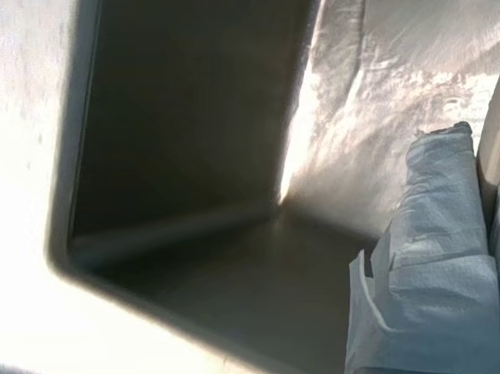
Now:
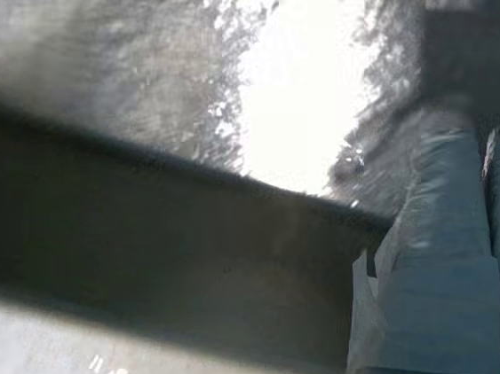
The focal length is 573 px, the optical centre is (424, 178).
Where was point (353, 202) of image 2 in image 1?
out of view
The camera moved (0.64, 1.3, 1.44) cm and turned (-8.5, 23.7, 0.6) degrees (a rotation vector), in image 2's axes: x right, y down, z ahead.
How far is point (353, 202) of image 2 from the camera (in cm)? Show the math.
In image 1: out of view, so can't triangulate
Depth ≈ 46.3 cm
